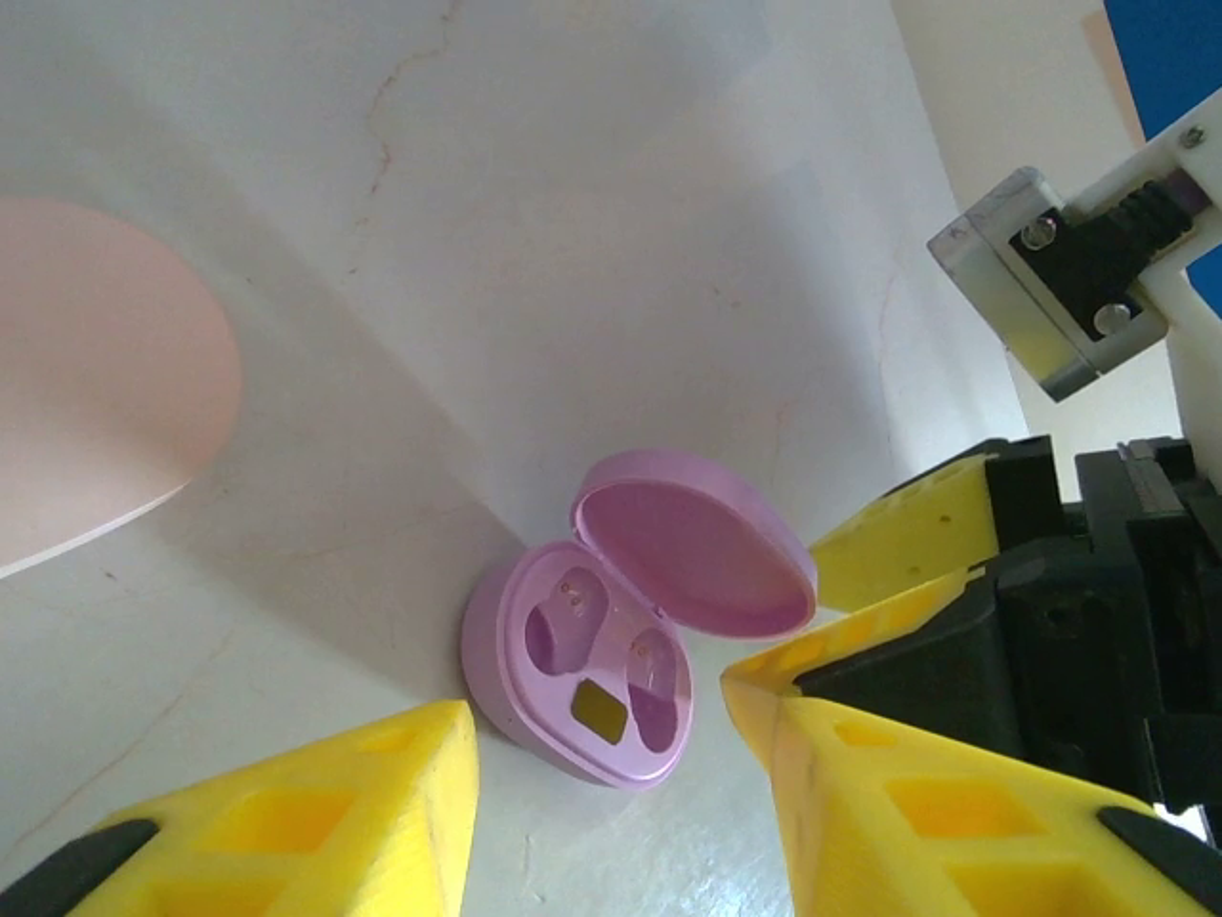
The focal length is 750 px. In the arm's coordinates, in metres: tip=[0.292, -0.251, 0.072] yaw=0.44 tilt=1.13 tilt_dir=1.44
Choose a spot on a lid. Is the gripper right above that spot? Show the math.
Lid: at (669, 516)
Where the gripper would land: (370, 751)
Error right in the picture ≈ 0.034 m
Error up in the picture ≈ 0.042 m
Picture right, in the arm's axes = (cos(yaw), sin(yaw)) = (cos(0.44), sin(0.44)) = (0.905, 0.426)
Picture up, in the arm's axes = (-sin(yaw), cos(yaw)) = (-0.426, 0.905)
Move = error right × picture right + error up × picture up = 0.034 × (0.905, 0.426) + 0.042 × (-0.426, 0.905) = (0.013, 0.052) m
Target = tip + move = (0.292, -0.251) + (0.013, 0.052) = (0.305, -0.199) m
Length of the move = √(0.013² + 0.052²) = 0.054 m
Lined up (within 0.02 m)? 0.054 ≥ 0.02, so no
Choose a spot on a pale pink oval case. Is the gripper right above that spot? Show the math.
Pale pink oval case: at (575, 660)
Where the gripper would land: (370, 751)
Error right in the picture ≈ 0.034 m
Error up in the picture ≈ 0.017 m
Picture right, in the arm's axes = (cos(yaw), sin(yaw)) = (cos(0.44), sin(0.44)) = (0.905, 0.426)
Picture up, in the arm's axes = (-sin(yaw), cos(yaw)) = (-0.426, 0.905)
Move = error right × picture right + error up × picture up = 0.034 × (0.905, 0.426) + 0.017 × (-0.426, 0.905) = (0.024, 0.030) m
Target = tip + move = (0.292, -0.251) + (0.024, 0.030) = (0.316, -0.221) m
Length of the move = √(0.024² + 0.030²) = 0.038 m
Lined up (within 0.02 m)? 0.038 ≥ 0.02, so no
